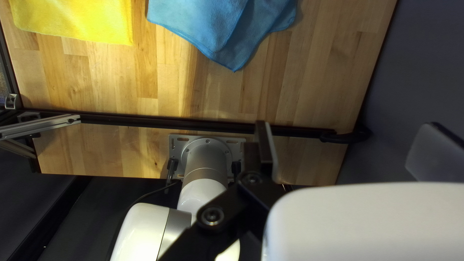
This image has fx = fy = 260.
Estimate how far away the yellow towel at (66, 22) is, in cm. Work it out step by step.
True size ≈ 21.2 cm
Endpoints: (14, 22), (131, 22)
Size in pixels = 131 − 14 = 117 px
Depth = focal length × true size / size in pixels = 260 × 21.2 / 117 = 47.1 cm
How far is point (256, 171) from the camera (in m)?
0.11
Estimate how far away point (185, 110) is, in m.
0.58
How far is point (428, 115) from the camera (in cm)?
42.6
